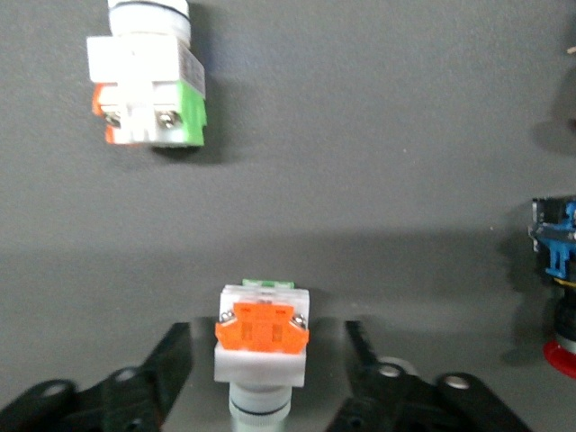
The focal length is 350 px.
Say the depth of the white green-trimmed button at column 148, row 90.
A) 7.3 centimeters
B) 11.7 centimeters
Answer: B)
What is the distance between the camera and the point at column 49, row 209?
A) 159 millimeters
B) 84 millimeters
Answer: A)
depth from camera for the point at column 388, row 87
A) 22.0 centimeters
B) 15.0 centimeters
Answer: B)
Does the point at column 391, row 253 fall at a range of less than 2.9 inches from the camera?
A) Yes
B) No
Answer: B)
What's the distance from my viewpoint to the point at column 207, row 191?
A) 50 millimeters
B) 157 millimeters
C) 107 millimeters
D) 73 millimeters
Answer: B)
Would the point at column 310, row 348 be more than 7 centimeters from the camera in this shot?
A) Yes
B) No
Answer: A)
